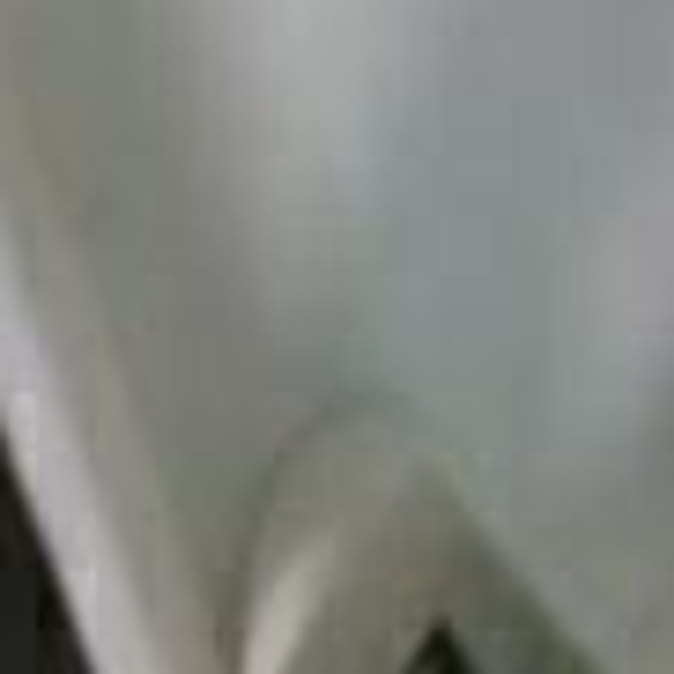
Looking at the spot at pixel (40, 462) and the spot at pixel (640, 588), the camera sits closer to the spot at pixel (40, 462).
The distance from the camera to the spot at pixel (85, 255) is 5.9 inches.
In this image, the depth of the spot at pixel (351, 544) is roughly 5.4 inches.
